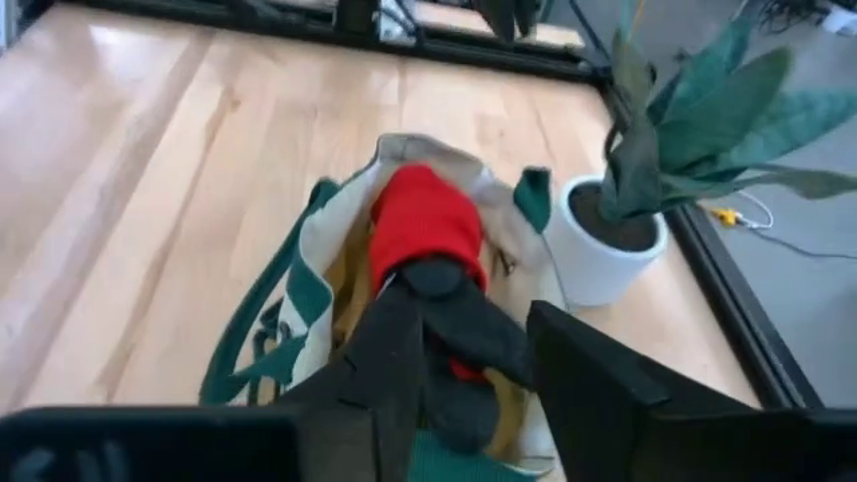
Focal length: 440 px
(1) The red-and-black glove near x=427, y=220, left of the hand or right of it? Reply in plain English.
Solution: That's left.
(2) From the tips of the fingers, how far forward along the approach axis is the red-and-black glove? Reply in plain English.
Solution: 117 millimeters more.
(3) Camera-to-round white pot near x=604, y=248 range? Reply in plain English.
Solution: 338 millimeters.
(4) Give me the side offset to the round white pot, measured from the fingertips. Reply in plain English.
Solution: 126 millimeters right or so.
